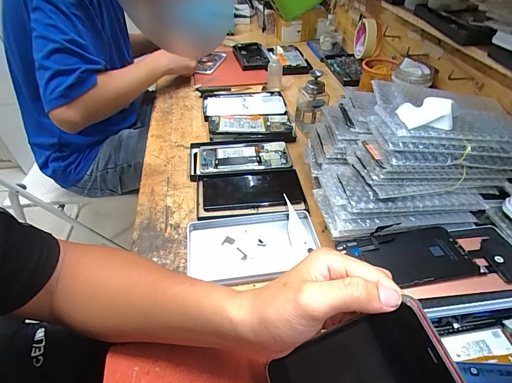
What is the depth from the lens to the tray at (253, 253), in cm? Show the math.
Edge pixels: (186, 258), (319, 243)
Physical size across the view ≈ 19.3 cm
Size in the image = √((319 − 186)² + (258 − 243)²) = 134 px
Focal length ≈ 300 px
Distance = focal length × physical size / size in the image = 300 × 19.3 / 134 = 43.2 cm
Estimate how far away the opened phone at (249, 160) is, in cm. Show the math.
Edge pixels: (196, 161), (289, 155)
Physical size across the view ≈ 17.2 cm
Size in the image = √((289 − 196)² + (161 − 155)²) = 93 px
Distance = focal length × physical size / size in the image = 300 × 17.2 / 93 = 55.5 cm
